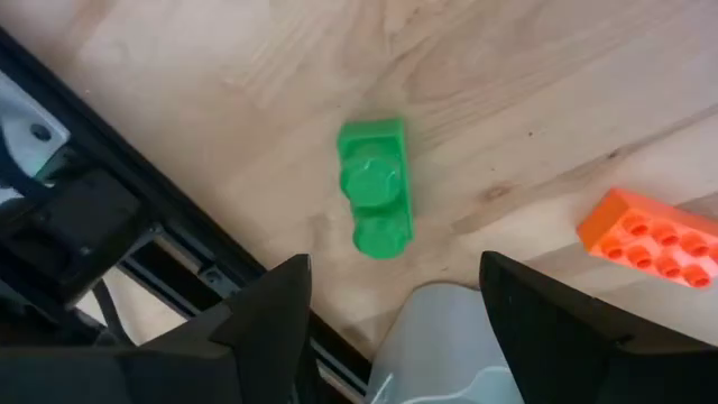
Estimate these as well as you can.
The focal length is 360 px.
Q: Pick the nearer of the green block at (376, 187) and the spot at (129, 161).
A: The green block at (376, 187).
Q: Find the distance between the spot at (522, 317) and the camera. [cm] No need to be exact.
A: 8 centimetres.
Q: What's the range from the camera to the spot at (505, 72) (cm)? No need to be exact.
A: 16 centimetres.
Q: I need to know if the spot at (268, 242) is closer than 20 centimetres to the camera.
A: No.
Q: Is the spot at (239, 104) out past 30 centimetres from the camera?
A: No.
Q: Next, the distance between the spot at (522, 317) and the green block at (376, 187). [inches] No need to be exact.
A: 4 inches.
